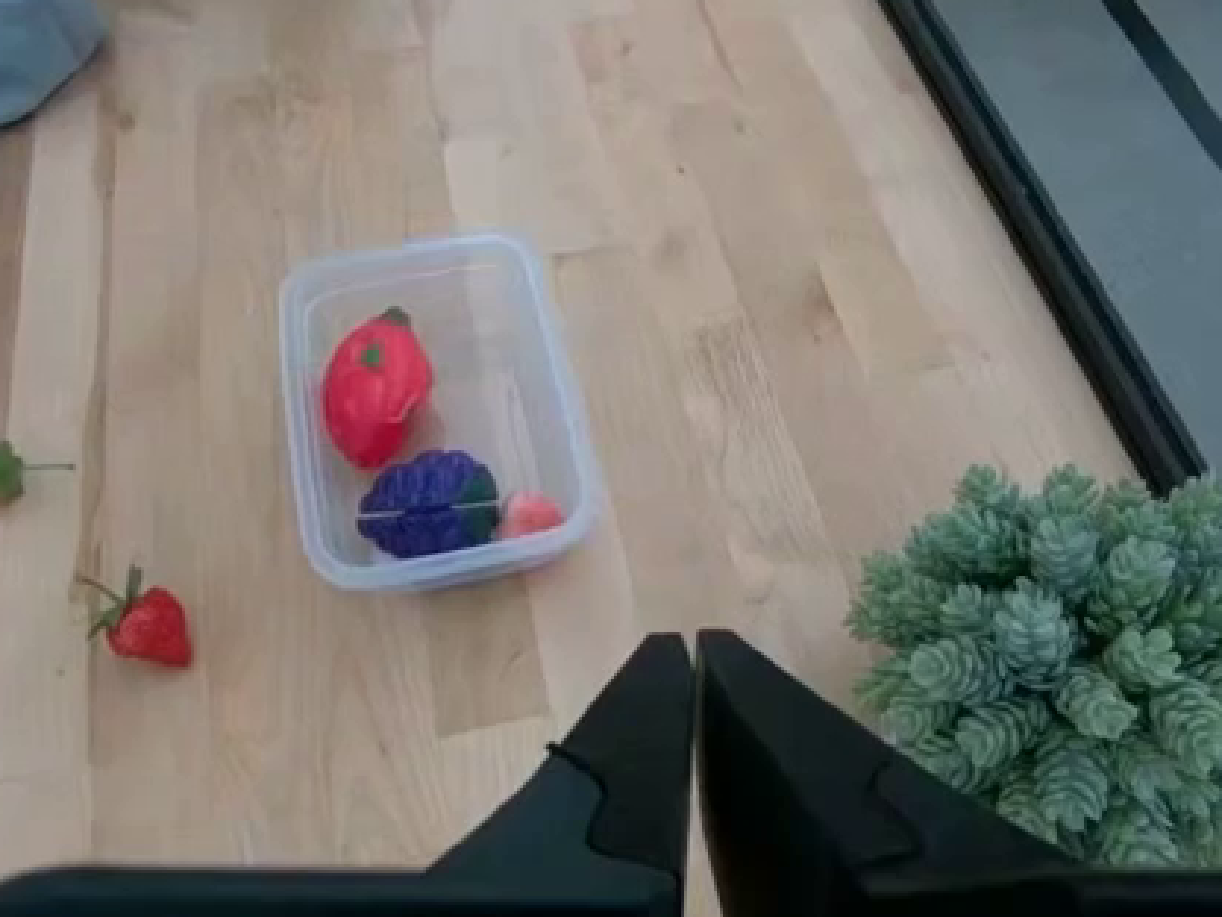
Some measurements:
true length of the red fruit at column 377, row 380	7 cm
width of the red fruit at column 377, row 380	4 cm
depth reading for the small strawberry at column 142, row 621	39 cm
